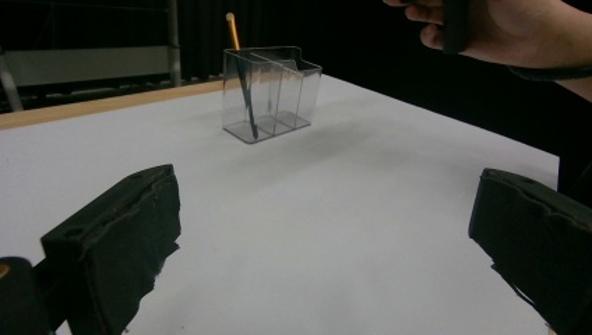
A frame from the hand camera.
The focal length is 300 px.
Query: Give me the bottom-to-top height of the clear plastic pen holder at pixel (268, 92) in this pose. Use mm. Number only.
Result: 100
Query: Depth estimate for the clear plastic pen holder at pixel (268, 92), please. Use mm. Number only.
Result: 365
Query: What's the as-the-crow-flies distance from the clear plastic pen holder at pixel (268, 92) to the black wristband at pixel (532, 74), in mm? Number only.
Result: 294
